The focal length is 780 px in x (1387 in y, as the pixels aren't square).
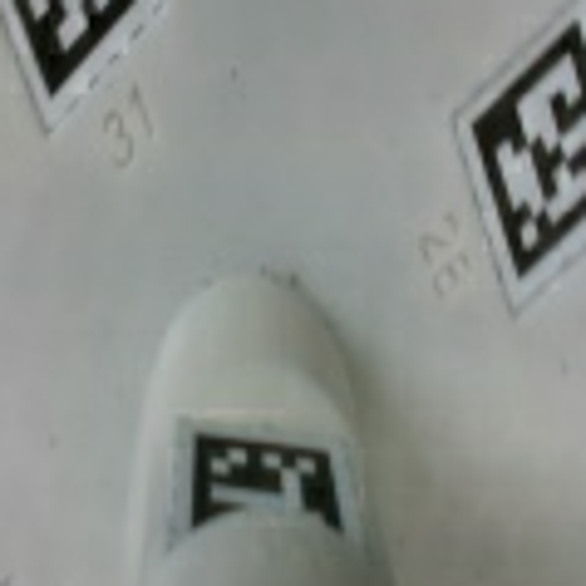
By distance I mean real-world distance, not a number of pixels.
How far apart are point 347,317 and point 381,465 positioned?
0.019 meters

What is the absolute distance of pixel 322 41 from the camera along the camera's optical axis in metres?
0.144

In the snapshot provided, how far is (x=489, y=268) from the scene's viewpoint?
153 mm

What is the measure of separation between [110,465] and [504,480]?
0.079 m

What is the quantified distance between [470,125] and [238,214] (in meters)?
0.043

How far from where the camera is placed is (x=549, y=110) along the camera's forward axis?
0.487 feet

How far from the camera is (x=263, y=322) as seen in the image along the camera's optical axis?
14.0cm

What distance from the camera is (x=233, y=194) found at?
0.483ft

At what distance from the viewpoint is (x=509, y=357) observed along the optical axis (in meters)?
0.156

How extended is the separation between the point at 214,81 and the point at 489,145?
0.051 metres

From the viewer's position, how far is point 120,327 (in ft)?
0.494

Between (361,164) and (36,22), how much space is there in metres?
0.062

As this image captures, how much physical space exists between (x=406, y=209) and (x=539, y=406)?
35 millimetres

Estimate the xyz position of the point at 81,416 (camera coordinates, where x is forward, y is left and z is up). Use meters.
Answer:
(0.153, 0.043, -0.014)

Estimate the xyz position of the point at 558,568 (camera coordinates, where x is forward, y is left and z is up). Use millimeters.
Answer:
(164, -54, -32)

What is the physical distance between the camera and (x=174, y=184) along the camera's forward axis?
14.6 centimetres

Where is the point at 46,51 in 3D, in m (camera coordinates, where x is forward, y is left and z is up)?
(0.140, 0.045, 0.025)

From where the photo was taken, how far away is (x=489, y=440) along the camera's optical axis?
0.521 ft
